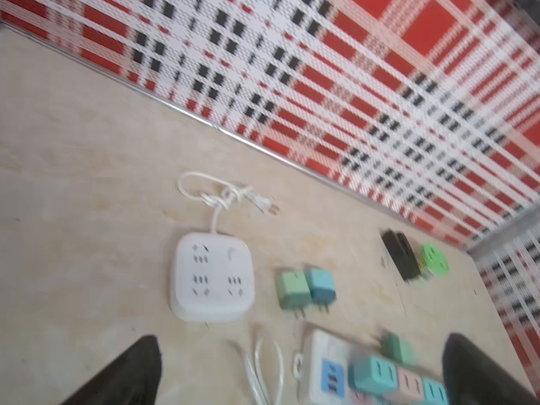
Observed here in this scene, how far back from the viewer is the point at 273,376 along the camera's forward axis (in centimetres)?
36.3

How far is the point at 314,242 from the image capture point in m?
0.527

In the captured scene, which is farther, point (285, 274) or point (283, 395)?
point (285, 274)

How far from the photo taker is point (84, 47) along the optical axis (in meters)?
0.548

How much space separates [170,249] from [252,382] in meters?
0.180

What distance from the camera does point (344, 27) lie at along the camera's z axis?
1.570ft

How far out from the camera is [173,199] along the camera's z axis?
0.443 meters

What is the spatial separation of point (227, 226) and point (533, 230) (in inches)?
32.05

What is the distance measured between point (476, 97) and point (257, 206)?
48.3 centimetres

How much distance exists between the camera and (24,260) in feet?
1.063

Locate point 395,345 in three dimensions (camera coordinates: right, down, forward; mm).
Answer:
(197, 206, 440)

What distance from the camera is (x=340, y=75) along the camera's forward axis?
0.540 meters

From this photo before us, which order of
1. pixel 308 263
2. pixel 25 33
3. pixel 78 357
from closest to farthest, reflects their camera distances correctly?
pixel 78 357 → pixel 308 263 → pixel 25 33

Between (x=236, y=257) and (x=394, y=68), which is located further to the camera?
(x=394, y=68)

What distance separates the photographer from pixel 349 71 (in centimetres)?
53.4

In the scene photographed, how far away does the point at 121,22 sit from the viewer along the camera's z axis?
1.682 ft

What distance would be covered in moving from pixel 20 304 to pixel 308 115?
0.514 metres

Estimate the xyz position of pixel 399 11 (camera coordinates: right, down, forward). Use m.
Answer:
(0.217, -0.299, 0.449)

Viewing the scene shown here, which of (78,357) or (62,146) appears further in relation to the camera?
(62,146)

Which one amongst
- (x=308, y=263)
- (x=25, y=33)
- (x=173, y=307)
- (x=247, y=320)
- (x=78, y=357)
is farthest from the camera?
(x=25, y=33)

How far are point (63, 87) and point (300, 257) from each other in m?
0.443

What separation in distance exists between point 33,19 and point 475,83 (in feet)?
2.620

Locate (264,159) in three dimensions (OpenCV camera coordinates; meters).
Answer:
(-0.007, -0.084, 0.603)
